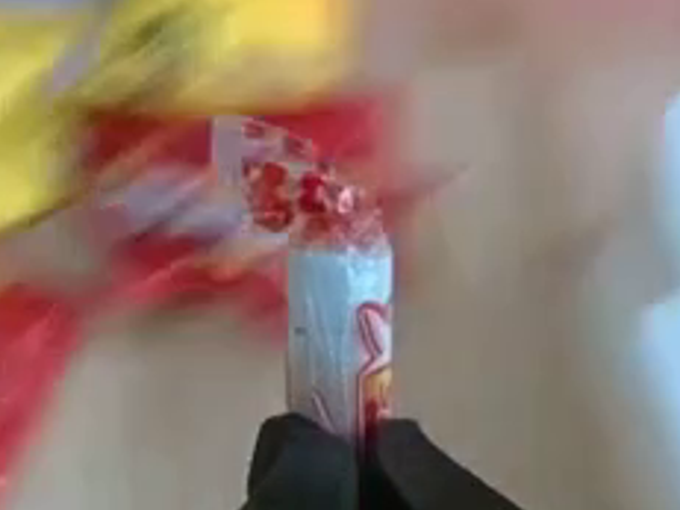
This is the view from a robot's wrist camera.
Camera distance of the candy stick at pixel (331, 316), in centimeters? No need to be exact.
11
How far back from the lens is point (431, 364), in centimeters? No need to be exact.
26
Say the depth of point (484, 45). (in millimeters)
288
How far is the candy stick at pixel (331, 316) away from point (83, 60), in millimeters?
170
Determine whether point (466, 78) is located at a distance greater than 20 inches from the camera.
No.
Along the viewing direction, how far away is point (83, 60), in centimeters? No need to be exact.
25
